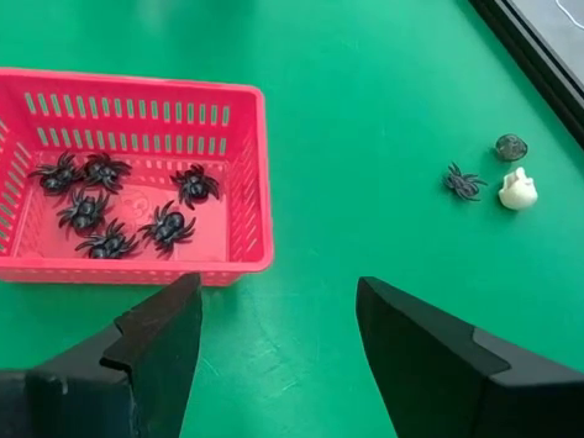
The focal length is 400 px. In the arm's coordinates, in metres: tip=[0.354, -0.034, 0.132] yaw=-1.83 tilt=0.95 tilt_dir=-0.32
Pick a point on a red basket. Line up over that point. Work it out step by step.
Red basket: at (99, 179)
Where the gripper would land: (246, 385)
Gap right in the image: about -0.093 m
Gap up in the image: about 0.114 m
Image right, in the arm's axes = (cos(yaw), sin(yaw)) = (cos(-1.83), sin(-1.83)) = (-0.256, -0.967)
Image up, in the arm's axes = (-sin(yaw), cos(yaw)) = (0.967, -0.256)
Move = gap right * image right + gap up * image up = -0.093 * (-0.256, -0.967) + 0.114 * (0.967, -0.256) = (0.134, 0.061) m
New position = tip + move = (0.354, -0.034) + (0.134, 0.061) = (0.488, 0.027) m
Distance to move = sqrt(0.134^2 + 0.061^2) = 0.147 m
Already lined up (within 0.02 m)? 0.147 >= 0.02, so no
